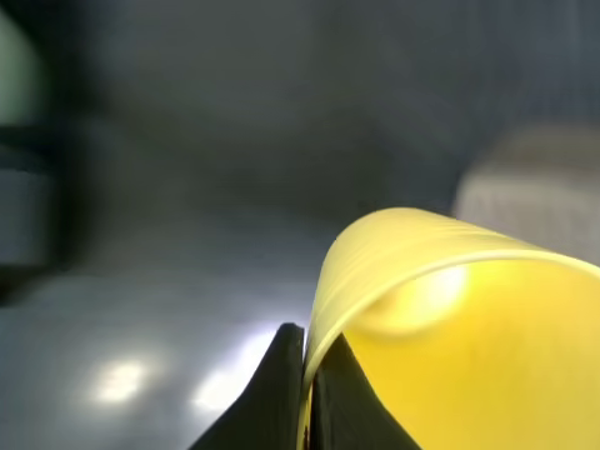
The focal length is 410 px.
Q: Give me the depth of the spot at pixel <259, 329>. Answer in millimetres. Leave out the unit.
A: 267
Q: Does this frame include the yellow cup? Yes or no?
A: Yes
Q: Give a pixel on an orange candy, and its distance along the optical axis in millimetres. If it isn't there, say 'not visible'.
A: not visible
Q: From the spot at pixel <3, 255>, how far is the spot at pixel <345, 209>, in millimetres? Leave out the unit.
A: 225
